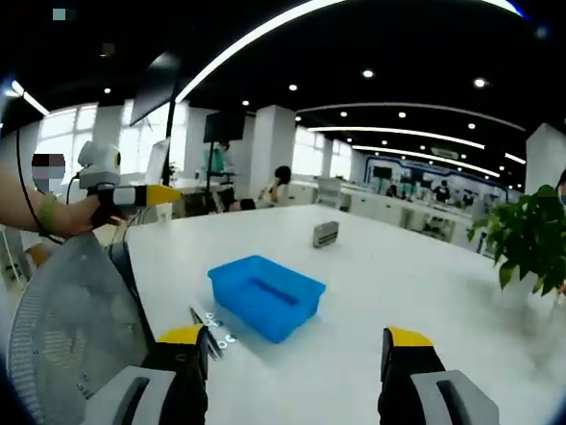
- range to the spot at pixel x=333, y=237: 25.8 inches.
- more distant of the spot at pixel x=336, y=324 / the spot at pixel x=446, y=153: The spot at pixel x=446, y=153.
- sensor-to-spot at pixel x=275, y=216 distance: 38.1 inches.
